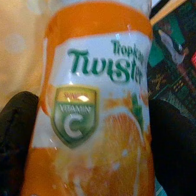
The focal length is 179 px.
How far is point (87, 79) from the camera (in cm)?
6.5
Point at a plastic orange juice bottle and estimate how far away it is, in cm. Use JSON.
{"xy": [98, 108], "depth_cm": 6.3}
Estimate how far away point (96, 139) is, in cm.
6.1
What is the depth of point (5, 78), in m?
0.10
